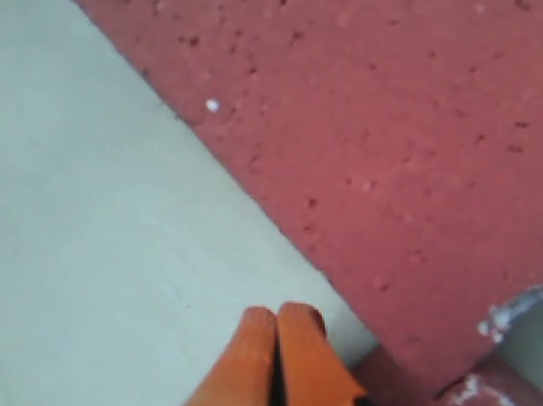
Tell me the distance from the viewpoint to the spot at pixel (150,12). approx. 4.1 inches
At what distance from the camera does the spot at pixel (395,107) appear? approx. 3.9 inches
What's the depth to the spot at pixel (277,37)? approx. 3.9 inches
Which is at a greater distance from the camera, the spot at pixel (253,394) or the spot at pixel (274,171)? the spot at pixel (274,171)
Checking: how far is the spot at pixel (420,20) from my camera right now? approx. 3.8 inches
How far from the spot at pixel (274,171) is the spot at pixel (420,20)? approx. 1.5 inches
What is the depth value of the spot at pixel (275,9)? approx. 3.9 inches
